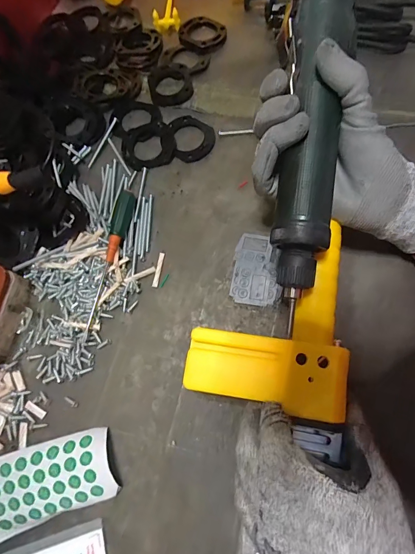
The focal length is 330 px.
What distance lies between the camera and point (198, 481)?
25.7 centimetres

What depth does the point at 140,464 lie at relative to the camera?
26.8 centimetres

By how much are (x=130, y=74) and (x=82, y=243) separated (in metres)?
0.225

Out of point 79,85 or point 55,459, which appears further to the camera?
point 79,85

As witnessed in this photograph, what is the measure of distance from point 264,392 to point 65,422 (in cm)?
17.5

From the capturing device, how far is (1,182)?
26.3cm

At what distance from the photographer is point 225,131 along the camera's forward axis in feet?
1.186

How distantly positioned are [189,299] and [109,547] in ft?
0.659

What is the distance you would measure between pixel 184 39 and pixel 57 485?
1.565 ft

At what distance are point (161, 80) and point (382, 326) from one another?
1.198 ft

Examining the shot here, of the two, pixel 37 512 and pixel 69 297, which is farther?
pixel 69 297

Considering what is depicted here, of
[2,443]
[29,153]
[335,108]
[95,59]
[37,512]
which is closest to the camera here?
[335,108]

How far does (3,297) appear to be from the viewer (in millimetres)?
304

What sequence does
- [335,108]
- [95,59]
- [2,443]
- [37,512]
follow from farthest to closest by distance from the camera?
[95,59], [2,443], [37,512], [335,108]

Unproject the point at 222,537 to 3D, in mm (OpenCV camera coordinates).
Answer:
(12, 195, 244)

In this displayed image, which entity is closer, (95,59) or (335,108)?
(335,108)

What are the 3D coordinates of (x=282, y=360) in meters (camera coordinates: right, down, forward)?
(0.054, 0.060, 0.233)

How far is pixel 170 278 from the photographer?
321 millimetres

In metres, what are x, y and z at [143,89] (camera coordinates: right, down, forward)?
(-0.074, -0.219, 0.405)

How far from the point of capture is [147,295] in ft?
1.039

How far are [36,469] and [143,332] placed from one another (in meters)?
0.131

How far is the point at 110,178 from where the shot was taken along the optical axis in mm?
365

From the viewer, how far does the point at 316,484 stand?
0.178m
